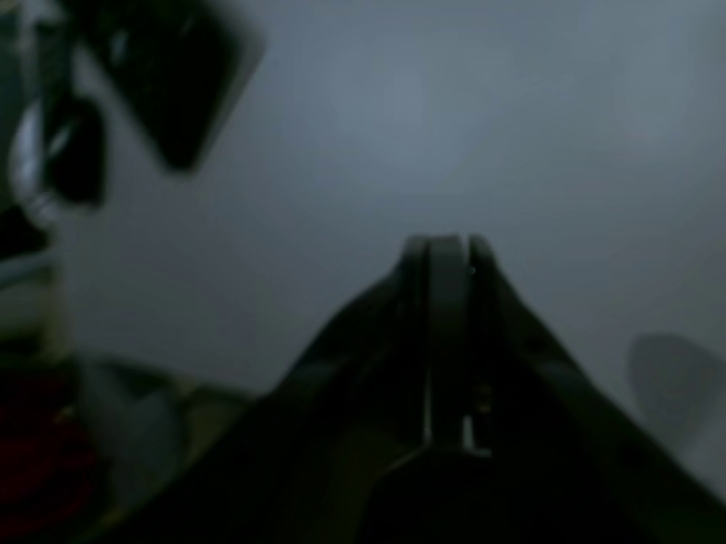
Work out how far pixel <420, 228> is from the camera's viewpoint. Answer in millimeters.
275
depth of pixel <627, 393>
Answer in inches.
7.8
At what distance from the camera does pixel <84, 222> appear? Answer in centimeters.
60.0
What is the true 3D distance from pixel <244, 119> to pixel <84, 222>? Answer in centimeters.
31.2
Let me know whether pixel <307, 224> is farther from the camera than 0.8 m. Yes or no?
no
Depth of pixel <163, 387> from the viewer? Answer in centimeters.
142.2
